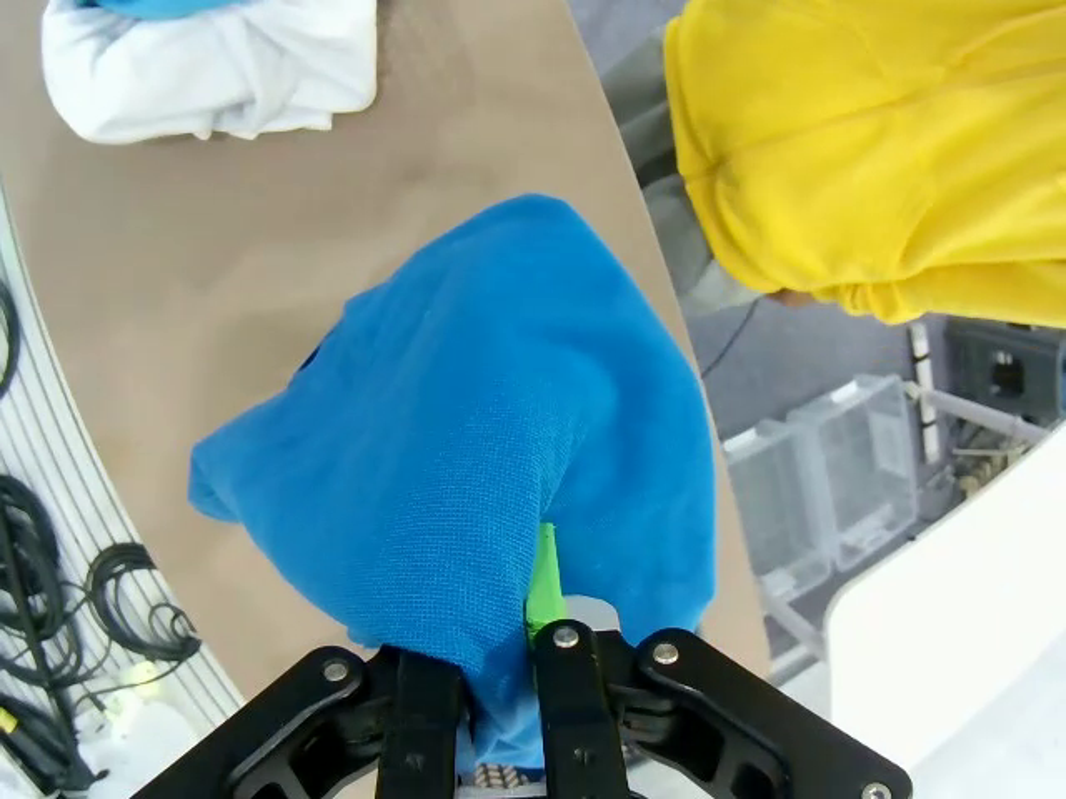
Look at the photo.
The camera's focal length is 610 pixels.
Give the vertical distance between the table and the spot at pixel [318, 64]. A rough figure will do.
around 9 centimeters
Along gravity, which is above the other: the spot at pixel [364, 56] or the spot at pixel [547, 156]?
the spot at pixel [364, 56]
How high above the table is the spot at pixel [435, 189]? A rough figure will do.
around 0 centimeters
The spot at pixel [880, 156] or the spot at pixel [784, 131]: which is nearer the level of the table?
the spot at pixel [784, 131]
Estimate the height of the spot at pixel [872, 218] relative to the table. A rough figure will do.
around 15 centimeters
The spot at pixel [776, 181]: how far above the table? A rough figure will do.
around 6 centimeters
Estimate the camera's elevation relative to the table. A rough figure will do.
around 56 centimeters
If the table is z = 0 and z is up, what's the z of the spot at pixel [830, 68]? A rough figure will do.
around 16 centimeters
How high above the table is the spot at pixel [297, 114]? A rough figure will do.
around 3 centimeters
